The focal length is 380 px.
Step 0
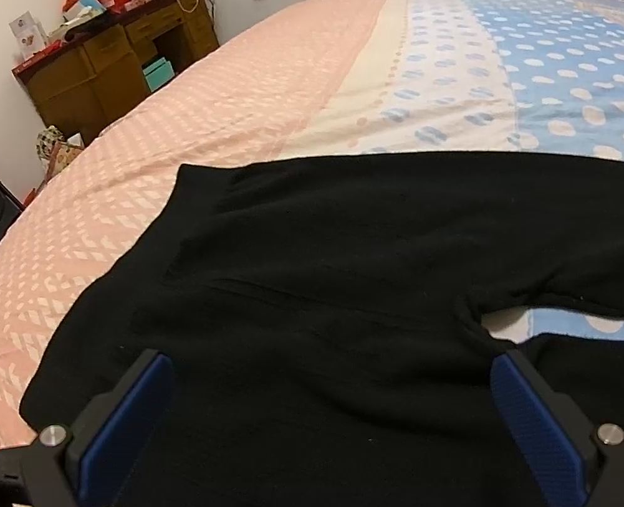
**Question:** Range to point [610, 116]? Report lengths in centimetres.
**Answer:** 29.9

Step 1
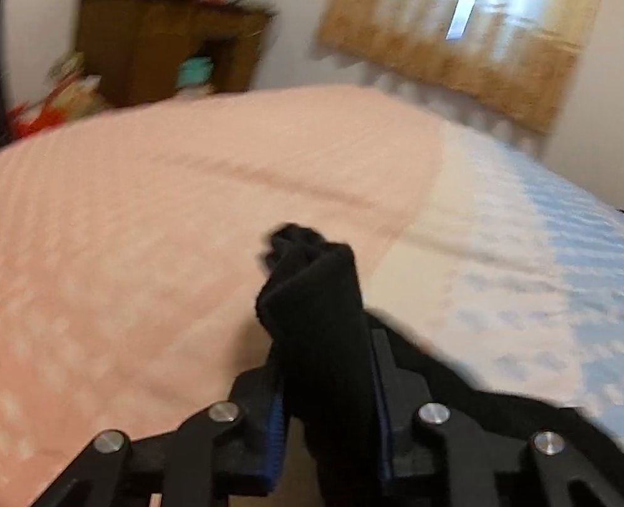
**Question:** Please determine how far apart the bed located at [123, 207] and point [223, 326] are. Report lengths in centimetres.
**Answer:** 12.8

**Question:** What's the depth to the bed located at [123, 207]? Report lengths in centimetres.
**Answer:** 25.4

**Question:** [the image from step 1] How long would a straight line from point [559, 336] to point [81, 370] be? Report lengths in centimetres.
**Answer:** 38.9

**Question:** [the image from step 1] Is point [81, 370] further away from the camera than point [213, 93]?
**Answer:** No

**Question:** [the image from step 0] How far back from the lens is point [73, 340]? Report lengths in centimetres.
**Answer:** 19.7

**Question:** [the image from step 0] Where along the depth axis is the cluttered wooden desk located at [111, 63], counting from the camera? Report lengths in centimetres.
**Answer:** 139.6

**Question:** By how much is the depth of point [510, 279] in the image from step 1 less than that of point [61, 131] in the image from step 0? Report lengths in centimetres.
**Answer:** 119.4

